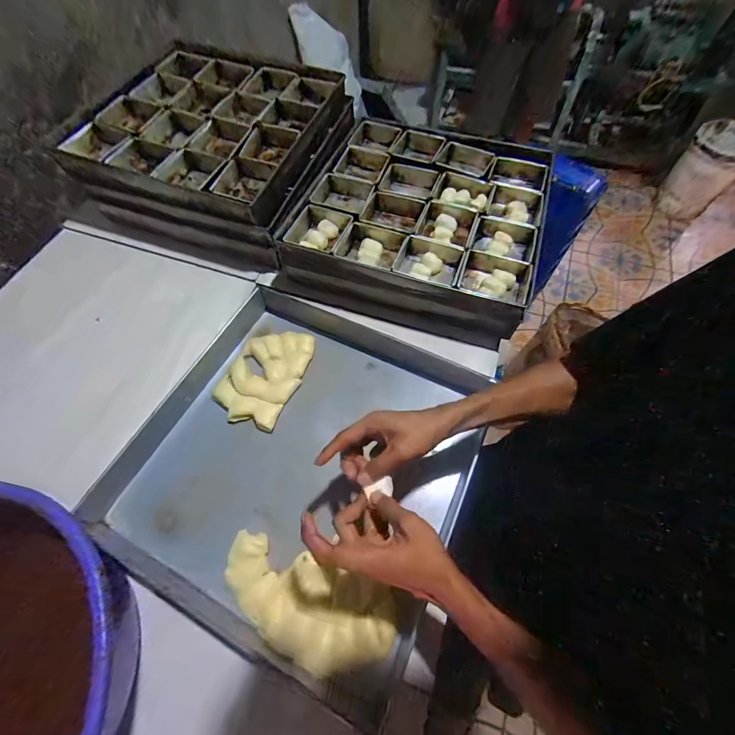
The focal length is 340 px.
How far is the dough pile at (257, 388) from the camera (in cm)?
58.7
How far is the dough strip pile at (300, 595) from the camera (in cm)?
43.2
